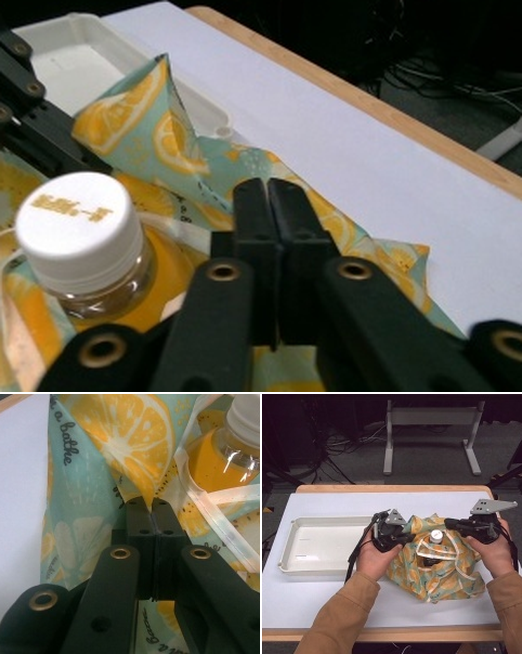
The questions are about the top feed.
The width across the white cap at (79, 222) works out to 2.8 cm.
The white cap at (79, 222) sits 9.6 cm from the camera.
